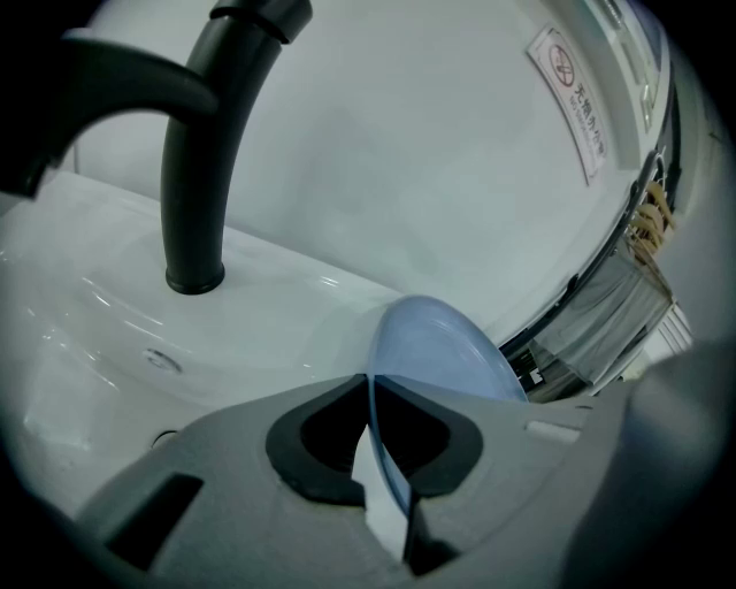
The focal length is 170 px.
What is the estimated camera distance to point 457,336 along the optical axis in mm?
213

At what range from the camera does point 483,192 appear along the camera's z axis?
6.85 inches

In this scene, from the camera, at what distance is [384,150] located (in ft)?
0.464

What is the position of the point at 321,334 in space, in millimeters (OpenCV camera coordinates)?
(-39, 35, 139)

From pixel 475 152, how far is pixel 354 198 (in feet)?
0.480

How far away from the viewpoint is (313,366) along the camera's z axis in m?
0.120

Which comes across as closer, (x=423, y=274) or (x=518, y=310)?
(x=423, y=274)

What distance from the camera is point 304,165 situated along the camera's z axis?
0.461 feet

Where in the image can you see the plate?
(443, 346)

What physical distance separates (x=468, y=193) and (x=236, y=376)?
279 mm

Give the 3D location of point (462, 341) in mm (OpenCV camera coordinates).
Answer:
(129, 67, 217)

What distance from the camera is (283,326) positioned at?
0.124 meters

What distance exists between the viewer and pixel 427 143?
138mm

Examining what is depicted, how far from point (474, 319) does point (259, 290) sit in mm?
383

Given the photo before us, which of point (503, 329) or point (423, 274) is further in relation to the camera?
point (503, 329)

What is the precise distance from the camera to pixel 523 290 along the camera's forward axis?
29.2 cm

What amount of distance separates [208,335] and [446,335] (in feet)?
0.762

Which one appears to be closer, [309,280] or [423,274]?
[309,280]
